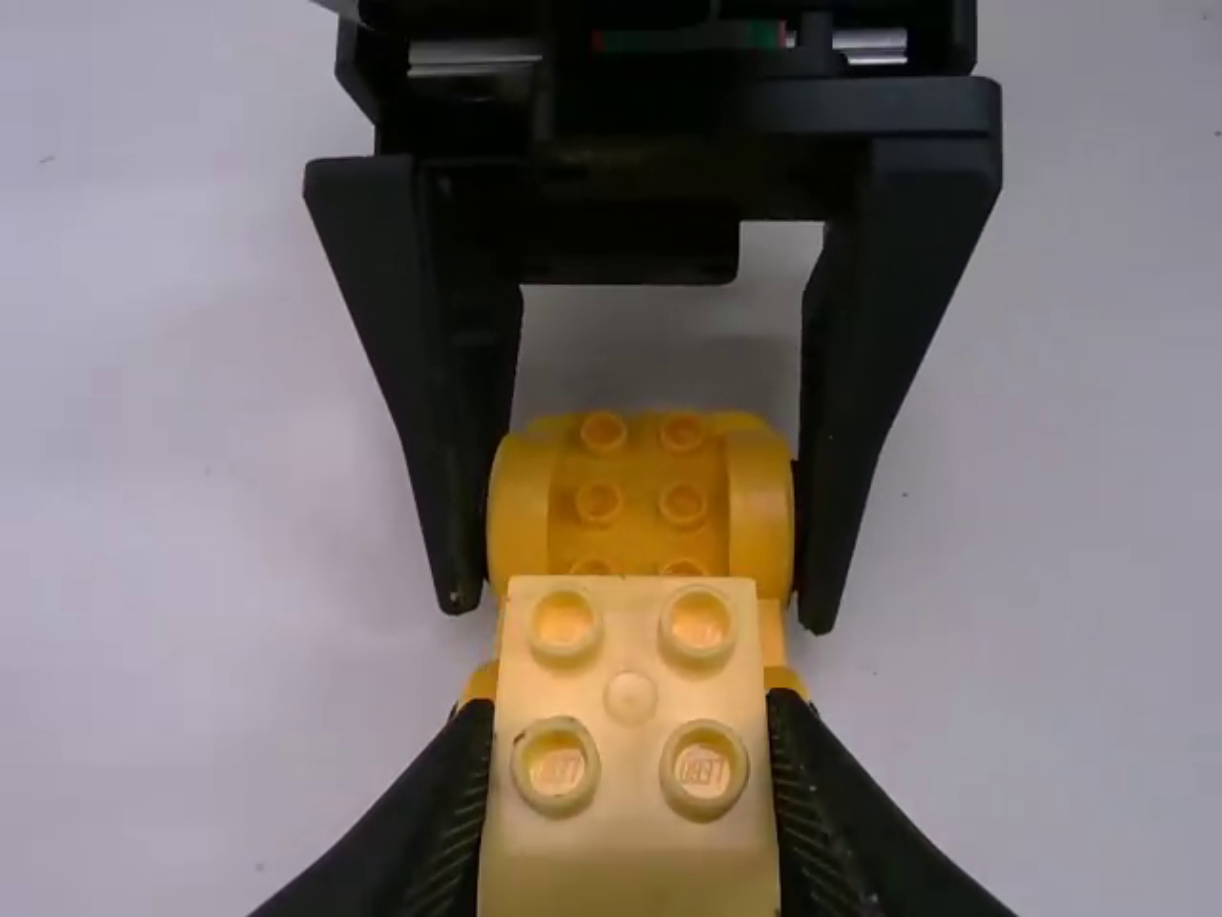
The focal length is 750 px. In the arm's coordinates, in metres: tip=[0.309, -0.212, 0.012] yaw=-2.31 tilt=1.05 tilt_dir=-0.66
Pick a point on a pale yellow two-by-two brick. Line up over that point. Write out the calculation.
Pale yellow two-by-two brick: at (631, 765)
Spot straight below the gripper: (631, 736)
Offset right in the image ≈ 0.002 m
Offset up in the image ≈ -0.006 m
Image right, in the arm's axes = (cos(yaw), sin(yaw)) = (cos(-2.31), sin(-2.31)) = (-0.674, -0.739)
Image up, in the arm's axes = (-sin(yaw), cos(yaw)) = (0.739, -0.674)
Move = offset right · image right + offset up · image up = 0.002 · (-0.674, -0.739) + (-0.006) · (0.739, -0.674) = (-0.006, 0.003) m
Goal = tip + move = (0.309, -0.212) + (-0.006, 0.003) = (0.303, -0.209) m
Length of the move = √((-0.006)² + 0.003²) = 0.007 m
Lined up already (within 0.02 m)? 0.007 < 0.02, so yes
